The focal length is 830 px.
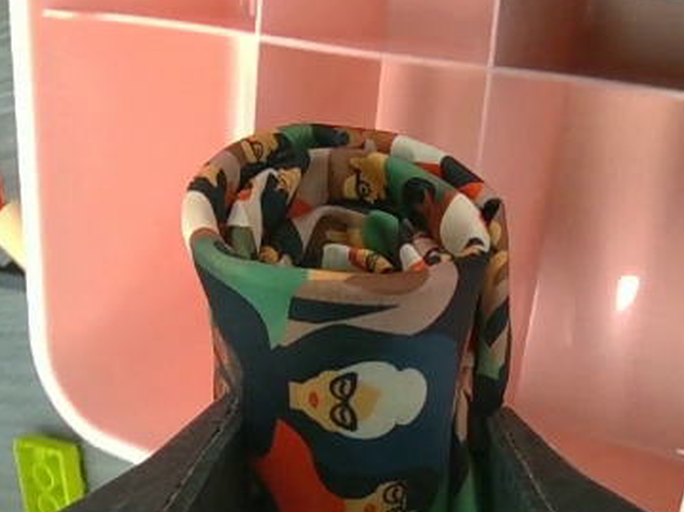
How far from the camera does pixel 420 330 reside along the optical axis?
0.382 ft

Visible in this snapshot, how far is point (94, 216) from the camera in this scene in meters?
0.245

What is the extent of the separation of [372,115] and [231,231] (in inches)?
4.92

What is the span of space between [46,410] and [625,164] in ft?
0.936

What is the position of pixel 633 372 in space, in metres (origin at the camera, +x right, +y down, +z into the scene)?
(0.086, 0.034, 0.237)

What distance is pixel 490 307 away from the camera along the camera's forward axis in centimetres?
13.2

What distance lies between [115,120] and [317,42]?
0.077m

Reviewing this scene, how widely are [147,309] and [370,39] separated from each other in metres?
0.109

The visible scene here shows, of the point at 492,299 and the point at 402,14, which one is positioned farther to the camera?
the point at 402,14

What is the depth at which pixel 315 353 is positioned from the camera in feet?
0.382

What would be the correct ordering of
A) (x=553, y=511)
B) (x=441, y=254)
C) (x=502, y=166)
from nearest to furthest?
(x=553, y=511) < (x=441, y=254) < (x=502, y=166)

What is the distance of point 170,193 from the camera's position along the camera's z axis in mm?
269

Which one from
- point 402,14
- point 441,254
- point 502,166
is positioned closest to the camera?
point 441,254

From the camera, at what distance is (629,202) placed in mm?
228

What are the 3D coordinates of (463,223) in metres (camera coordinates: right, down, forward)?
(0.021, -0.005, 0.145)

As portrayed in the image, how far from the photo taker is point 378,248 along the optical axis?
0.517 ft

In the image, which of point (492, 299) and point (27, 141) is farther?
point (27, 141)

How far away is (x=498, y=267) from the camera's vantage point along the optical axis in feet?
0.436

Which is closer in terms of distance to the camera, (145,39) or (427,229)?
(427,229)

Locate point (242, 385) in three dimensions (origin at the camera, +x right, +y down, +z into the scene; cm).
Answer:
(-1.5, 2.0, 12.6)

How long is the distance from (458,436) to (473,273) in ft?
0.094

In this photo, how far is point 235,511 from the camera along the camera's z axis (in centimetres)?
12.5
